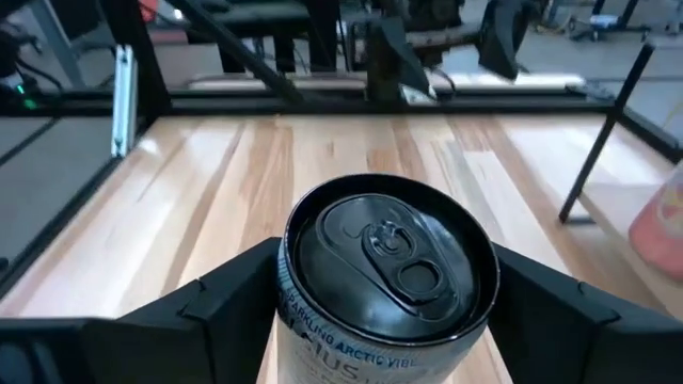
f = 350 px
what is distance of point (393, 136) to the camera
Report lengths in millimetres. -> 506
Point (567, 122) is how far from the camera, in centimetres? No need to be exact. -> 54
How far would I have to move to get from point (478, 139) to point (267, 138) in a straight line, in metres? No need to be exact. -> 0.30
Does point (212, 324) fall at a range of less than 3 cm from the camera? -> no
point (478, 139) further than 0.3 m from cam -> yes
